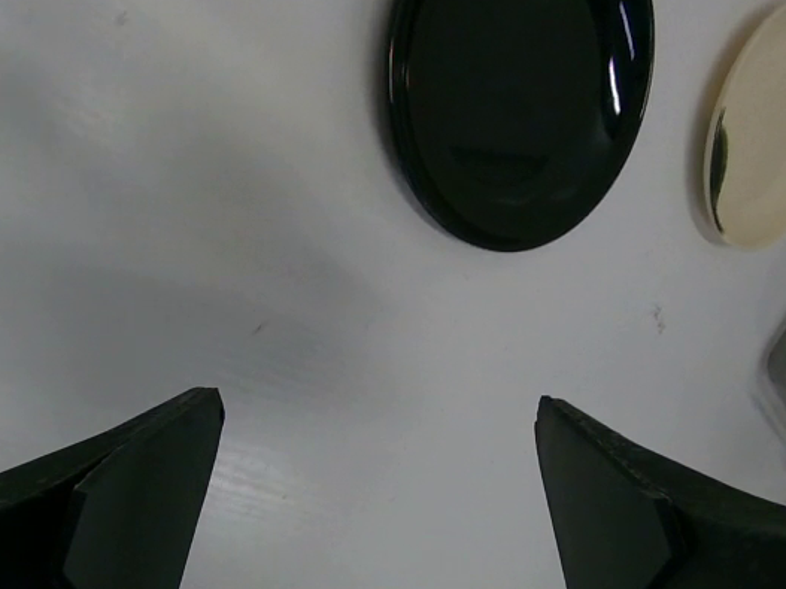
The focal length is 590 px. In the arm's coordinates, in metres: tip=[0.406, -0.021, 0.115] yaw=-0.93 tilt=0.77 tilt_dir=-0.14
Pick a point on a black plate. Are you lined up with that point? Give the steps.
Black plate: at (519, 75)
Spot straight below the gripper: (237, 304)
Error right in the picture ≈ 0.132 m
Error up in the picture ≈ 0.086 m
Picture right, in the arm's axes = (cos(yaw), sin(yaw)) = (cos(-0.93), sin(-0.93)) = (0.598, -0.802)
Picture up, in the arm's axes = (-sin(yaw), cos(yaw)) = (0.802, 0.598)
Move = error right × picture right + error up × picture up = 0.132 × (0.598, -0.802) + 0.086 × (0.802, 0.598) = (0.148, -0.054) m
Goal = tip + move = (0.406, -0.021) + (0.148, -0.054) = (0.554, -0.075) m
Distance to move = √(0.148² + (-0.054)²) = 0.158 m
Lined up (within 0.02 m)? 0.158 ≥ 0.02, so no
